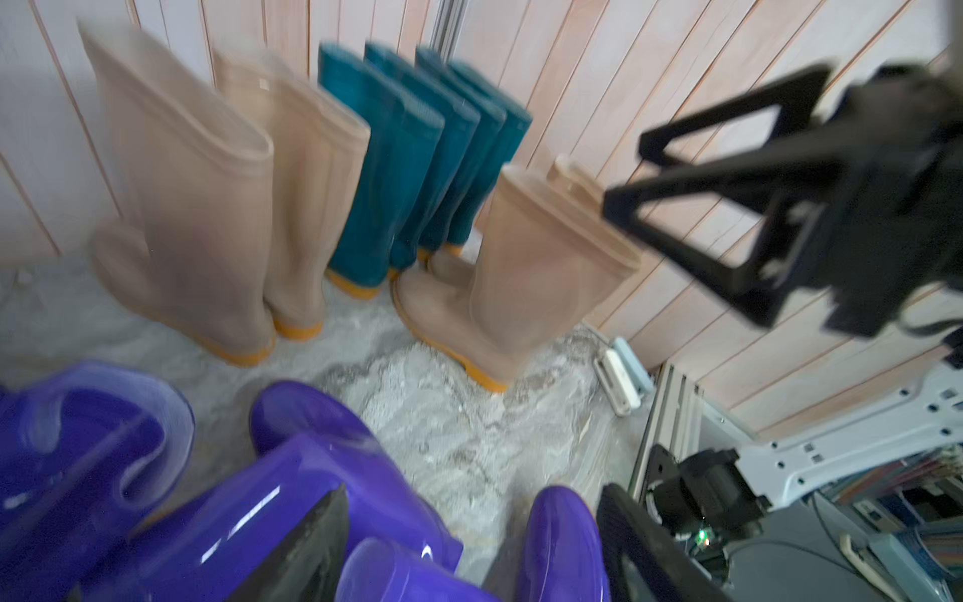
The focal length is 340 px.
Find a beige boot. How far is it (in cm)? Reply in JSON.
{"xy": [553, 258], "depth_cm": 34.2}
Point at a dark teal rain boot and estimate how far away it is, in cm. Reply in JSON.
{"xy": [406, 124], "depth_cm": 35.0}
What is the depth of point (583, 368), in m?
0.598
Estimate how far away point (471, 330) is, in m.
0.469
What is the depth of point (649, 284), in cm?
66.8
